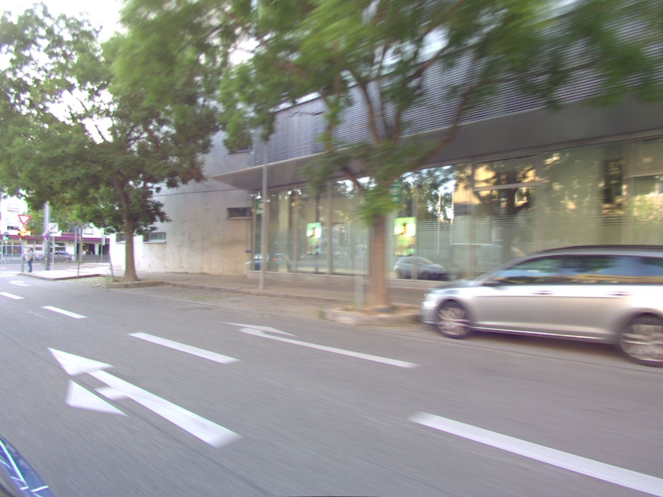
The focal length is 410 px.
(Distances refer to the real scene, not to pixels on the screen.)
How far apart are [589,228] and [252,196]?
14.2m

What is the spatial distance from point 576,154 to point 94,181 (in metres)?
15.0

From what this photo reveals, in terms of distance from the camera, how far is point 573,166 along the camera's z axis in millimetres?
10316

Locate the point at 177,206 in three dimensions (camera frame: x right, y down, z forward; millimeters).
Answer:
(-8207, -2177, 22068)

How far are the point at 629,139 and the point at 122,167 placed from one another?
14406 millimetres

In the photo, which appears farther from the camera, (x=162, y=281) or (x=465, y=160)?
(x=162, y=281)

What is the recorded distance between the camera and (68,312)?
10657 millimetres

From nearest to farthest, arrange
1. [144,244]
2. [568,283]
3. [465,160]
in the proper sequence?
[568,283] < [465,160] < [144,244]

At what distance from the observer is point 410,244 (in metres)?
13.1

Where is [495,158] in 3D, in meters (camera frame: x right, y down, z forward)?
(4.49, -2.39, 11.30)

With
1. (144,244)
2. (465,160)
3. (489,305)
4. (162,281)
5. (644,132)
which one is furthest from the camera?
(144,244)

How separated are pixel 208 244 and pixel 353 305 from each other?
42.6 feet

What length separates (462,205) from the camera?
17805 millimetres

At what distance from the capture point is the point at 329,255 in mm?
15366

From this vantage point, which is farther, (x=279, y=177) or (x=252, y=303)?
(x=279, y=177)

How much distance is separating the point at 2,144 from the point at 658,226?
1973 cm

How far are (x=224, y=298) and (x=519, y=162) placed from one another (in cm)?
966

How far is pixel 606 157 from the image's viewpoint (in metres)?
10.1

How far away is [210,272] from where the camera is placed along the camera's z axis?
20.8m

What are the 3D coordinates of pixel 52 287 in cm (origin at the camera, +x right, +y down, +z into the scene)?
(-1220, 166, 1816)

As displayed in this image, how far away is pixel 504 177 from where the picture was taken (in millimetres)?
12668

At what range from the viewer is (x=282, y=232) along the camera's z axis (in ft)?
57.9

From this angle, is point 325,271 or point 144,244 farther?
point 144,244
